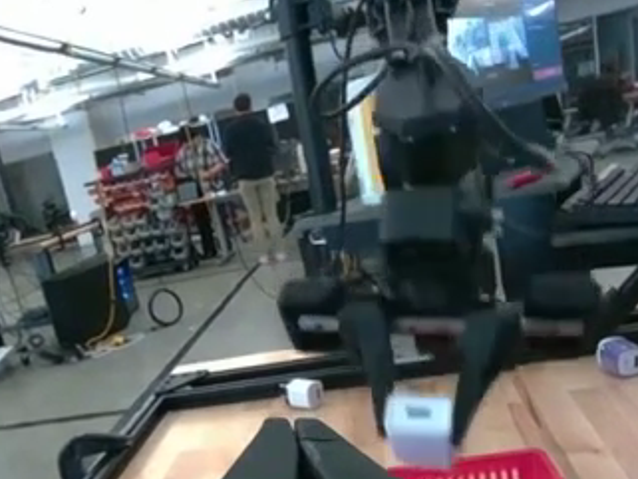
What distance separates the small white block @ (x=416, y=414) from the camera in centimeters? Leave out the unit.
35.7

The small white block @ (x=416, y=414) less wide than 7cm? Return a boolean.
True

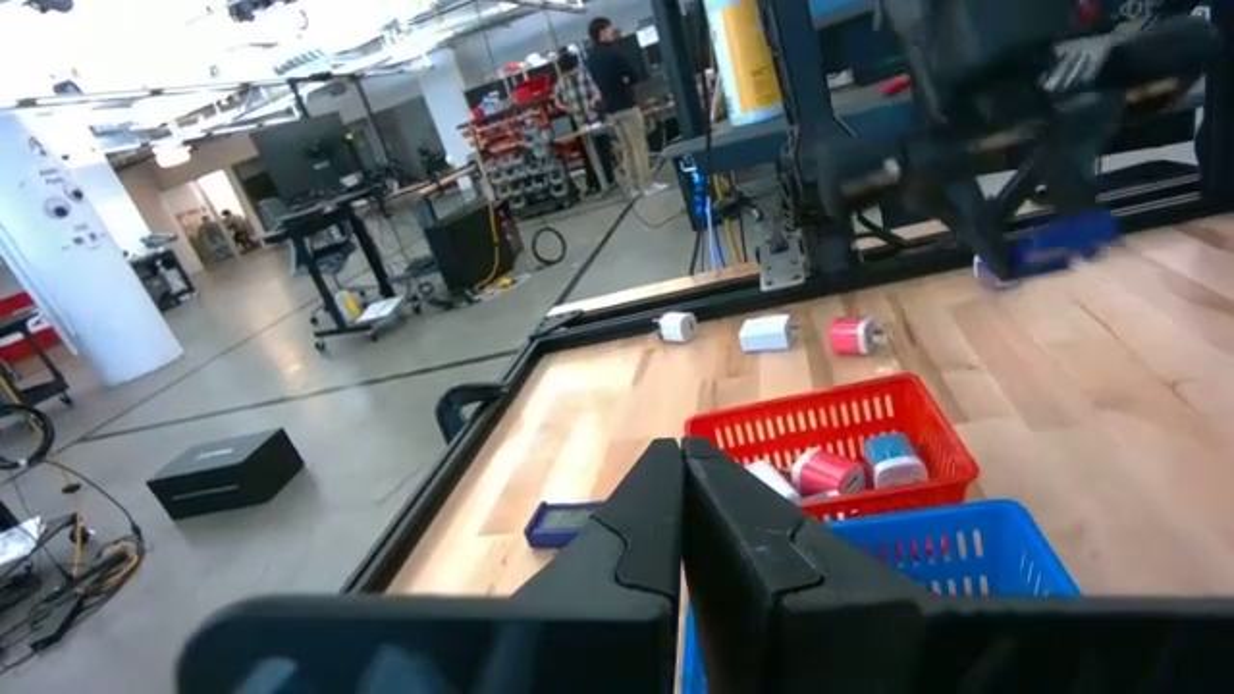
What distance separates the black block @ (x=228, y=473) from the camera in centimeters? Leave out the unit.
254.9

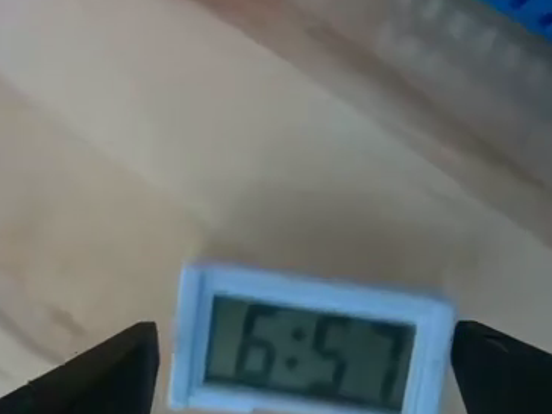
What distance separates the grey display @ (x=308, y=354) from the camera in centimeters? Leave out the unit.
11.2

